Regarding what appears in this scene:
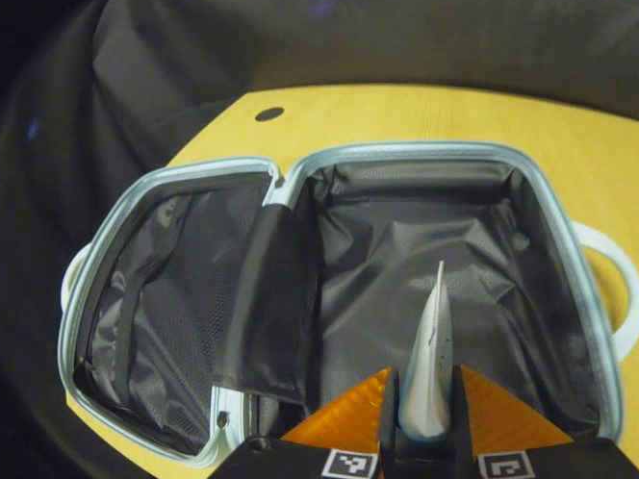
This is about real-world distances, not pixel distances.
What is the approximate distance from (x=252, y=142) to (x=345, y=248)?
29.5 centimetres

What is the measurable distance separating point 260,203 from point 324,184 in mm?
67

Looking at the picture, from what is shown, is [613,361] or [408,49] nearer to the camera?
[613,361]

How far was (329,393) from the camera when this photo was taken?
0.20m

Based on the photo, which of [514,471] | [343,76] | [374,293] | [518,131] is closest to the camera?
[514,471]

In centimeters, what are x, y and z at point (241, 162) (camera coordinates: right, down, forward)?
(-8.5, -8.7, 30.3)

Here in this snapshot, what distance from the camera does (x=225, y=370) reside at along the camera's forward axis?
0.16 m

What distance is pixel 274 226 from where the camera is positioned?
23.6 cm

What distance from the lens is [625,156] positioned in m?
0.28

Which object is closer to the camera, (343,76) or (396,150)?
(396,150)

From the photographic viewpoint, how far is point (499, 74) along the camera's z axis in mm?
408

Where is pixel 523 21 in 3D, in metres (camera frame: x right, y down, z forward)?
(0.273, -0.416, 0.296)

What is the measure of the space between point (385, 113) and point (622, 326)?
0.45m

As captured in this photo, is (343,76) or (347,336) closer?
(347,336)

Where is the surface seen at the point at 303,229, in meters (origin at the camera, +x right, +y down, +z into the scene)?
(-0.014, -0.009, 0.260)

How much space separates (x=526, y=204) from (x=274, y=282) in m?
0.22

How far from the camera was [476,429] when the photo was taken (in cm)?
7.1

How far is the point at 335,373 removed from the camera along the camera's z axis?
21.5cm

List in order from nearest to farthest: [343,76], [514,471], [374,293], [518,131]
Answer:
[514,471] → [374,293] → [518,131] → [343,76]

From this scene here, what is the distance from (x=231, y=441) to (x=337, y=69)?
2.043ft

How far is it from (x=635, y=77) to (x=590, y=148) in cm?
25.7

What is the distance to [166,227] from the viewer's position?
0.32 meters

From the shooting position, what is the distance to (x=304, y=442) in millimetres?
77
